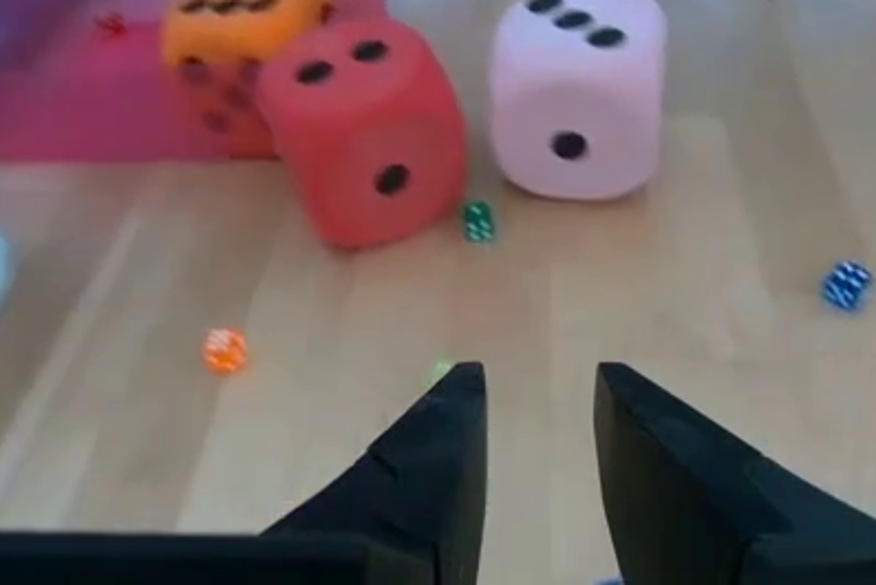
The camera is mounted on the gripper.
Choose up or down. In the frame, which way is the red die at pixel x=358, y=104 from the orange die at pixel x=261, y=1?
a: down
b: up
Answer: a
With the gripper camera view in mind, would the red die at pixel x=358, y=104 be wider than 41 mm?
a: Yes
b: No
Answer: a
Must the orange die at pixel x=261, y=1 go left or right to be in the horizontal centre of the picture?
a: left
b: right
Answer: b
